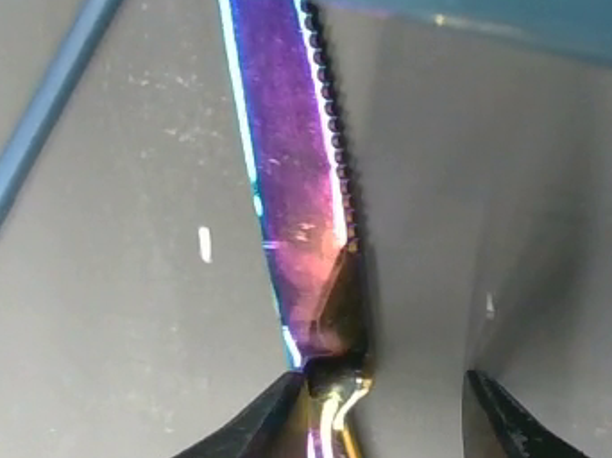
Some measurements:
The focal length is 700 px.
- the iridescent utensil @ <274, 38> along-axis offset from fingertips: 0.04 m
- the iridescent utensil @ <274, 38> offset left or right of the jaws: Left 0.02 m
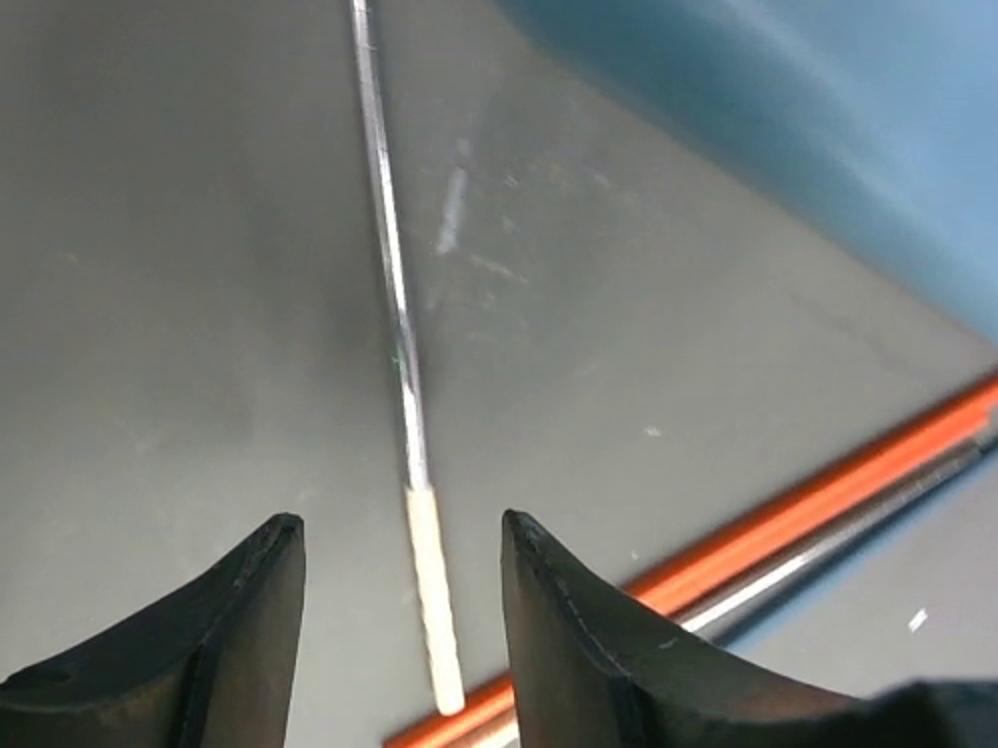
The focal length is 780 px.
- the thin orange chopstick @ <853, 479> along-axis offset from fingertips: 0.04 m
- the thin orange chopstick @ <853, 479> offset left or right of the jaws: Right 0.12 m
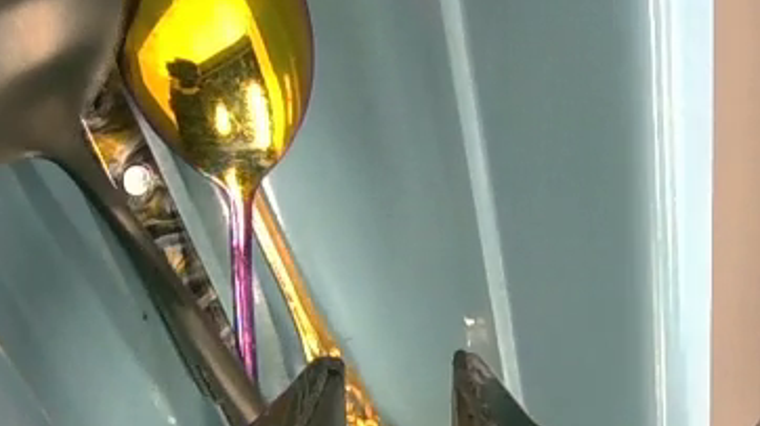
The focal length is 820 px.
- the iridescent gold spoon @ <217, 49> along-axis offset from fingertips: 0.04 m
- the iridescent gold spoon @ <217, 49> offset left or right of the jaws: Left 0.03 m
